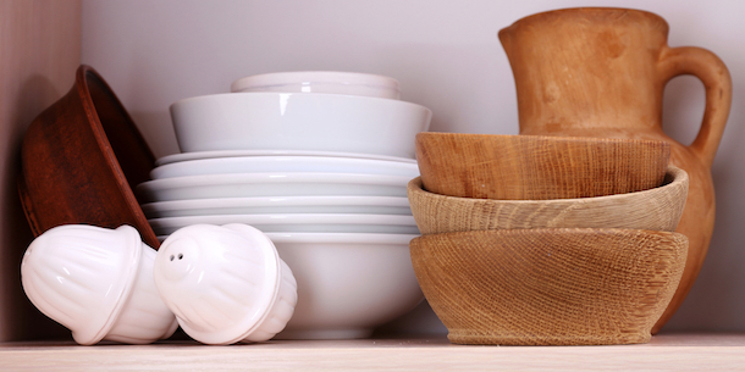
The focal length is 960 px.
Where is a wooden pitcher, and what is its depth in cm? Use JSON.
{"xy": [619, 96], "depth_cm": 60.5}
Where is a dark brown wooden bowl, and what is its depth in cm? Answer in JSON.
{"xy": [84, 162], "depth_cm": 55.6}
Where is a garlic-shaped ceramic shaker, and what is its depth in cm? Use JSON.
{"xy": [97, 284], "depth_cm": 48.9}
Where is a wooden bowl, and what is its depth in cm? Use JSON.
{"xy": [548, 284], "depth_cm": 47.7}
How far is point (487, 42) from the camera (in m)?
0.724
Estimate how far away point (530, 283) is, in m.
0.479
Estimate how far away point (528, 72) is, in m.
0.627
